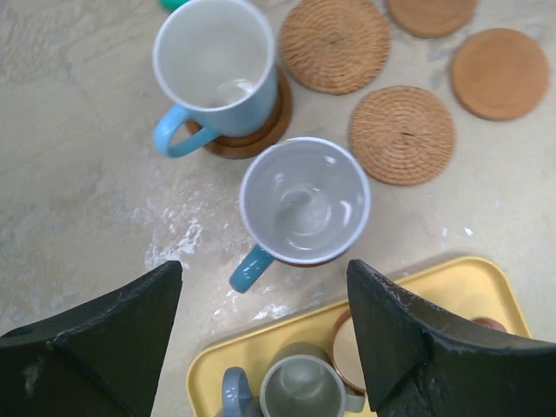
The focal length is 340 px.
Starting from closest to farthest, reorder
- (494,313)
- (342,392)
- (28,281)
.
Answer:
1. (342,392)
2. (494,313)
3. (28,281)

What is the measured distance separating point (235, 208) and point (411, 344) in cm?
26.6

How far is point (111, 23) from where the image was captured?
35.5 cm

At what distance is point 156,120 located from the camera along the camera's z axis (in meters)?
0.34

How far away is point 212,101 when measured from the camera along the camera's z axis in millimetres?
327

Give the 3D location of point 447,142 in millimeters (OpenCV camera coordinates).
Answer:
(157, -65, 318)

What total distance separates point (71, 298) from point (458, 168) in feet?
1.31

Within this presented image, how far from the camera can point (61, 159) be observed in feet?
1.14

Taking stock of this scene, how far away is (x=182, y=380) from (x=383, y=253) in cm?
22.7

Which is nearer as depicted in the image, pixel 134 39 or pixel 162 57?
pixel 162 57

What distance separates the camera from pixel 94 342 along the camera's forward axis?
0.08 m

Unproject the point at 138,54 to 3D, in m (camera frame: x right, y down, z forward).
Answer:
(-0.150, -0.164, 0.350)

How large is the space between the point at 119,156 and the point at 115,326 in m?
0.30

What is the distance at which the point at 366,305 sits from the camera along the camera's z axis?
0.12m

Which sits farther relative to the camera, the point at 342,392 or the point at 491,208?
the point at 491,208

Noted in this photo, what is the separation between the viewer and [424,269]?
1.036 feet

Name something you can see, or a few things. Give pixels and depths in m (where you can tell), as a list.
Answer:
- yellow tray [434, 300]
- grey cup [304, 387]: 0.305 m
- coaster [261, 134]: 0.326 m

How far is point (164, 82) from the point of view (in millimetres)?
227
